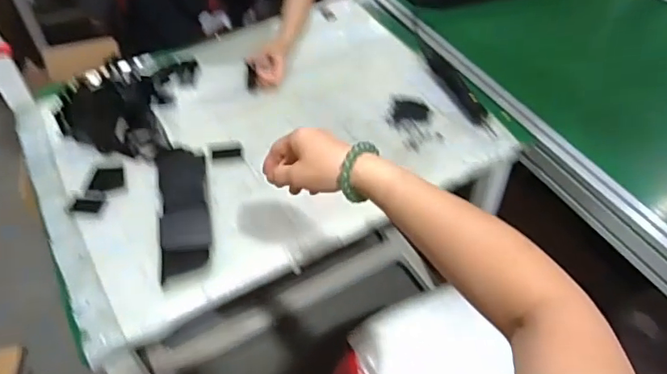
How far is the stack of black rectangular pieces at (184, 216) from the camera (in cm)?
81.0
